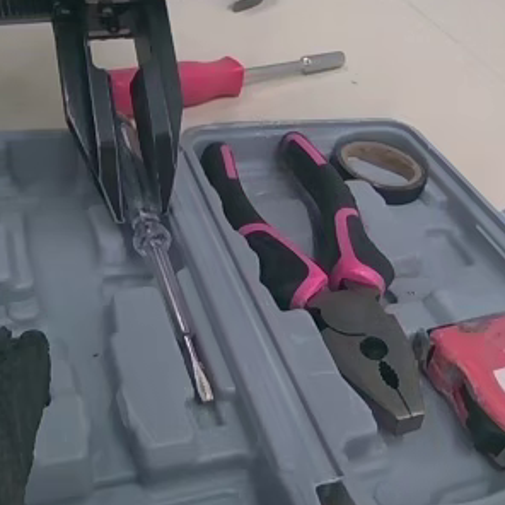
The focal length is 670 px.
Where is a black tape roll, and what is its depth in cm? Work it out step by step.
Position in the image: (384, 171)
Edges: (340, 144), (422, 192)
Size in the image = √((422 - 340)² + (192 - 144)²) = 95 px
Actual size ≈ 4.4 cm
Depth = focal length · actual size / size in the image = 670 · 4.4 / 95 = 31.0 cm
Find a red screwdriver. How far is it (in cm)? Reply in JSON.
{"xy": [205, 77], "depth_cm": 34.8}
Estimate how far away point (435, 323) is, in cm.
23.4
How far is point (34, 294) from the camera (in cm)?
21.6
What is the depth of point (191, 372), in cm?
20.0
